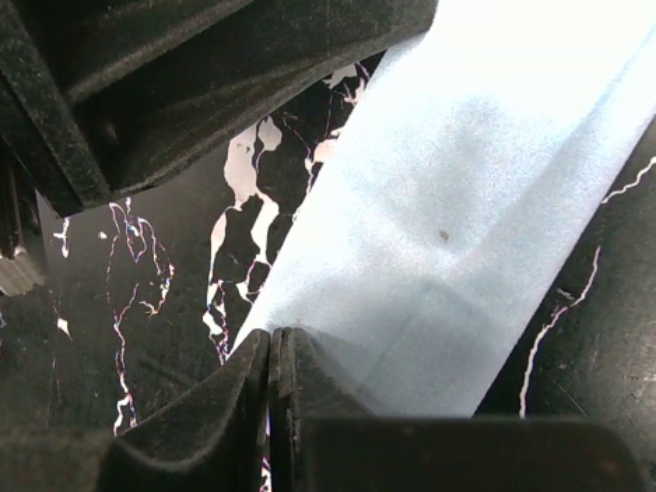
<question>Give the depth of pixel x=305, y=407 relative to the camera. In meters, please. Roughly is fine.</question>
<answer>0.09</answer>
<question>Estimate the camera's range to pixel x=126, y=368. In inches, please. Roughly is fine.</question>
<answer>7</answer>
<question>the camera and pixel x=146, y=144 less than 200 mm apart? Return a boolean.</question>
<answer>True</answer>
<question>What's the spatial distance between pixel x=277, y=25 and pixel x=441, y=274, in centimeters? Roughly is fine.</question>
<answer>6</answer>
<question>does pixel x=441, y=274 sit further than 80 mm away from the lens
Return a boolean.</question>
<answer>True</answer>
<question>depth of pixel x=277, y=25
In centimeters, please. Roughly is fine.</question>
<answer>10</answer>
